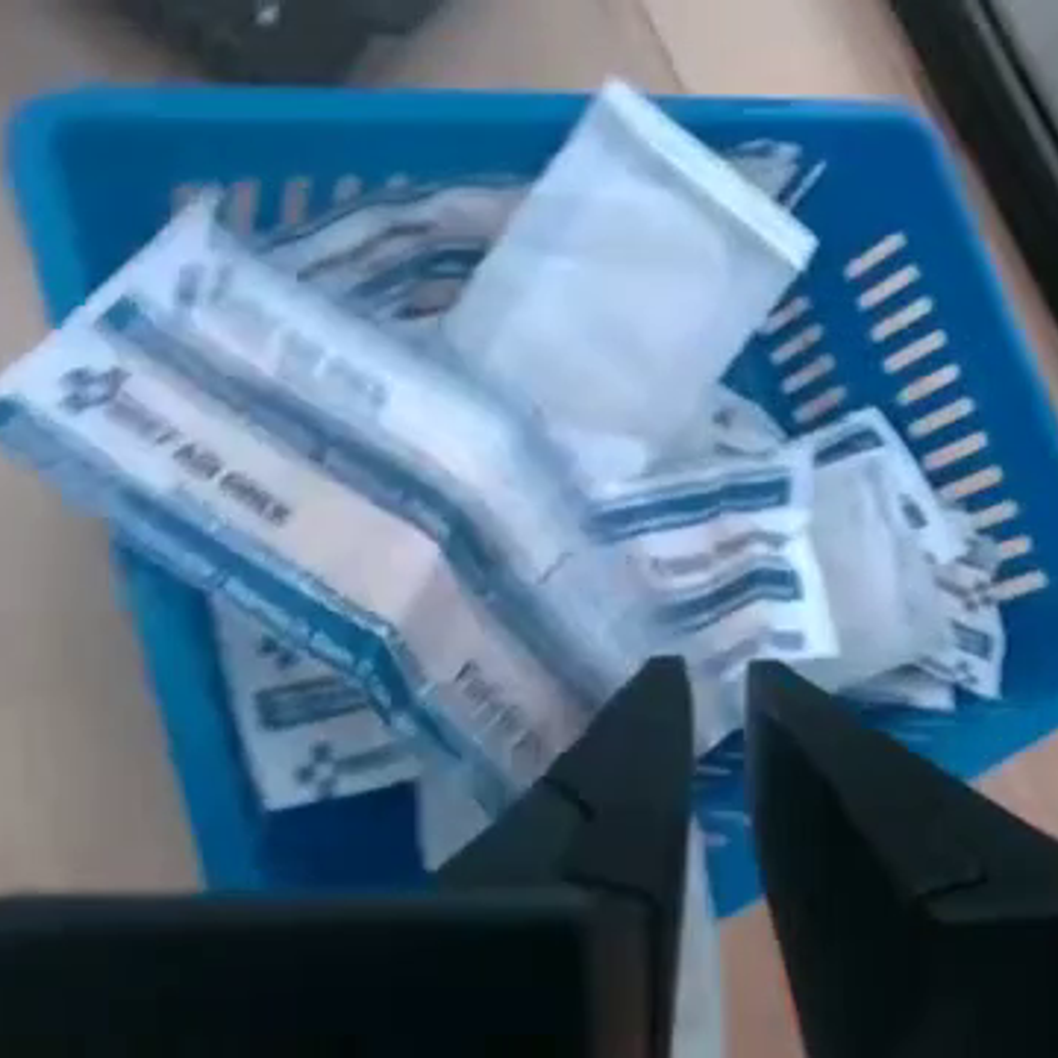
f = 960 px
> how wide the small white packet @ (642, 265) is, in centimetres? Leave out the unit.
3.7
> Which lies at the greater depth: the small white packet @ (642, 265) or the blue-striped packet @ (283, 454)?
small white packet
